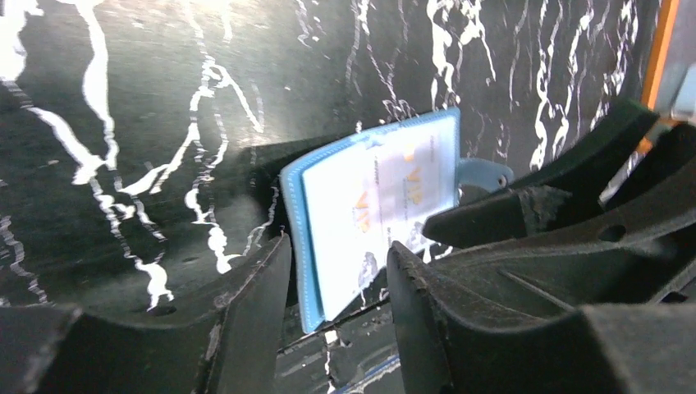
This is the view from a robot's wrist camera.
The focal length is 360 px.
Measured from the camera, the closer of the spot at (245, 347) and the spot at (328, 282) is the spot at (245, 347).
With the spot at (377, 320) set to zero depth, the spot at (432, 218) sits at -8 centimetres.
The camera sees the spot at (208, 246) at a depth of 18 centimetres.
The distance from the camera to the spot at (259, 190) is 19 centimetres.
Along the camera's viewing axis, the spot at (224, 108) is 17 centimetres out.
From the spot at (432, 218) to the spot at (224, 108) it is 13 centimetres.
